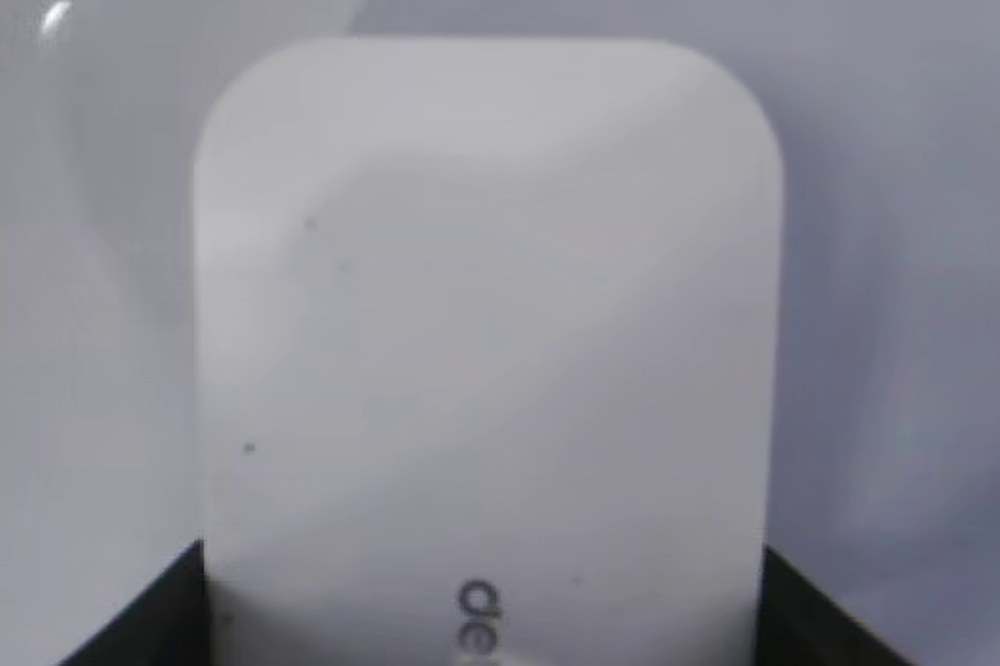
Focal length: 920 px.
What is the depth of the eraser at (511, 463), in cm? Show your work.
Actual size ~ 6.1 cm
Endpoints: (204, 463), (768, 463)
Size in the image = 768 - 204 = 564 px
Distance from the camera = focal length * actual size / size in the image = 920 * 6.1 / 564 = 10.0 cm
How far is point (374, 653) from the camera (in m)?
0.102
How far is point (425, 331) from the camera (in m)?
0.098
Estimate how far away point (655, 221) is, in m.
0.096
